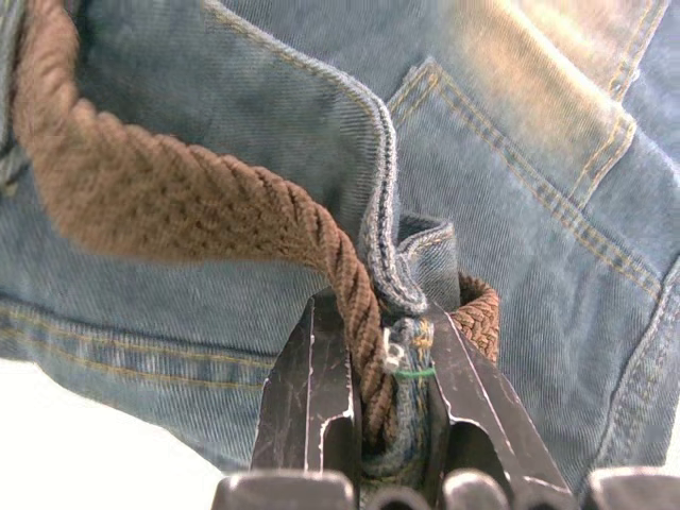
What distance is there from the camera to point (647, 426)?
175mm

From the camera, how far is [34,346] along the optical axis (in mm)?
107

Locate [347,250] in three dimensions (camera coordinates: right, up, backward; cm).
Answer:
(0.1, 0.0, -7.2)

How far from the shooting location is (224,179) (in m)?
0.079

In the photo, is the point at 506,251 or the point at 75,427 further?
the point at 506,251

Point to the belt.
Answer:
[159,207]

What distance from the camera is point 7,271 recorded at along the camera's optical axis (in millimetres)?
103

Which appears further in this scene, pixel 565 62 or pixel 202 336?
pixel 565 62

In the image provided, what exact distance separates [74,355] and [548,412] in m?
0.162

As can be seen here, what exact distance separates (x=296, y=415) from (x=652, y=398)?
188mm

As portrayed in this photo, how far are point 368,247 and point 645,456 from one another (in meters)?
0.179

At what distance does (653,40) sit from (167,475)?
10.64 inches

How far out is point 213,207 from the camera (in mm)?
86

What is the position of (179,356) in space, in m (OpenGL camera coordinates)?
(-0.043, -0.028, -0.110)

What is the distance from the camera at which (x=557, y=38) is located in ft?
0.577

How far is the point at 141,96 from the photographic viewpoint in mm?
105

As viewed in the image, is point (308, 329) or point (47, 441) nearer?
point (308, 329)

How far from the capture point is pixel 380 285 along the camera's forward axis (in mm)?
74
